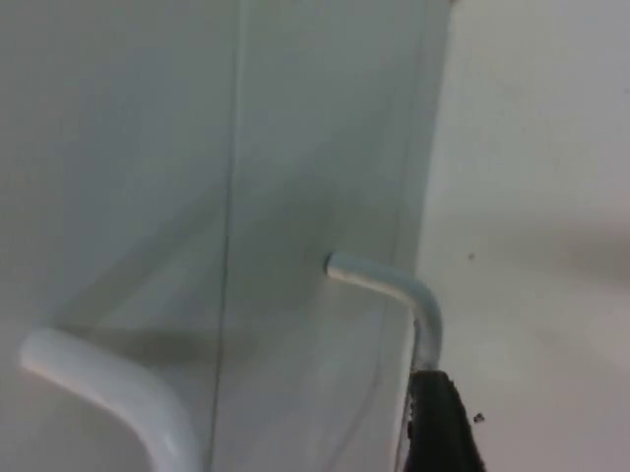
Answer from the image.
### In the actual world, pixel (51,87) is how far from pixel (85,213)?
approx. 1.8 cm

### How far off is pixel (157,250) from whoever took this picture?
approx. 9.9 cm

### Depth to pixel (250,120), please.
approx. 11.3 cm

